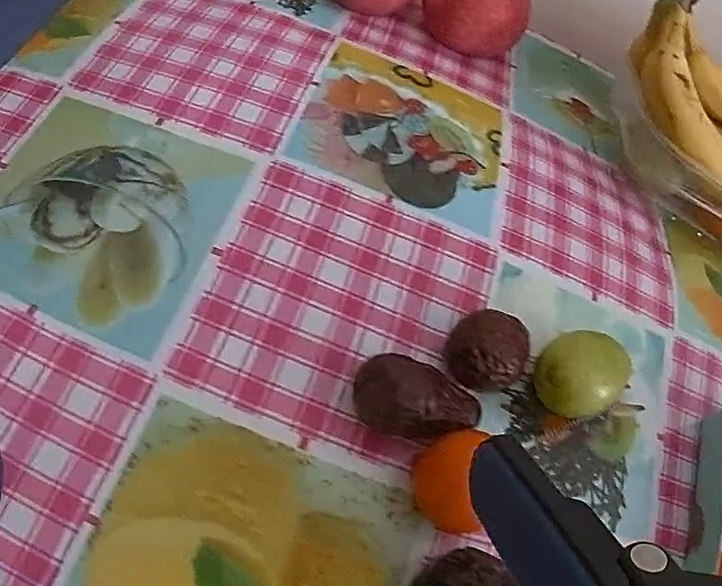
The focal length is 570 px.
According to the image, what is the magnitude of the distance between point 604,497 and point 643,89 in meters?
0.227

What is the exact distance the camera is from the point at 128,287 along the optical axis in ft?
0.671

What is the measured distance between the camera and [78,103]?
24.0 centimetres

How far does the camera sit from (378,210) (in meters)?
0.257

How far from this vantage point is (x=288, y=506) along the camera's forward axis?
18.5 cm

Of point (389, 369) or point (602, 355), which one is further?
point (602, 355)

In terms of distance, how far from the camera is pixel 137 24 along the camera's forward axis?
0.902 feet

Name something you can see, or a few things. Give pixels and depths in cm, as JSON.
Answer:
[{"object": "orange", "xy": [445, 481], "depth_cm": 18.1}, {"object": "green fruit", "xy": [584, 372], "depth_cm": 21.2}]

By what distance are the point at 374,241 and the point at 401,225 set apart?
1.7 centimetres

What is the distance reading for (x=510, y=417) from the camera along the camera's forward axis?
22.8cm

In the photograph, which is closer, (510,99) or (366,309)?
(366,309)

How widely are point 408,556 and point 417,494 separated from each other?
2.5 centimetres

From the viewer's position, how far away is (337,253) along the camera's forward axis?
0.240 m

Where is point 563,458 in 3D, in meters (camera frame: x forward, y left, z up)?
(0.226, -0.090, -0.070)

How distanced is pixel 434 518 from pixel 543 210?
173mm

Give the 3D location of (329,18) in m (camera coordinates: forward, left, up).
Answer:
(0.328, 0.014, 0.173)

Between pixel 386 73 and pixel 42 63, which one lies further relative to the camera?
pixel 386 73

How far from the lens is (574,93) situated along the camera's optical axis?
1.220ft
